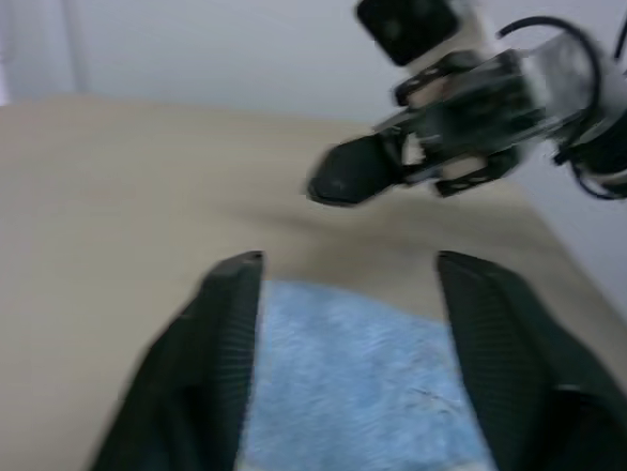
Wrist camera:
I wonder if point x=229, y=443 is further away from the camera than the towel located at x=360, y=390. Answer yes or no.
no
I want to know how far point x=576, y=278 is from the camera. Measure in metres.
0.315
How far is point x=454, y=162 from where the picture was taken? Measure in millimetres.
217
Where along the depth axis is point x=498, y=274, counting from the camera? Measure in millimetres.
81
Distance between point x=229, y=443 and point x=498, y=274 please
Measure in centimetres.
5.8
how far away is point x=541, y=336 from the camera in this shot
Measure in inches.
2.6
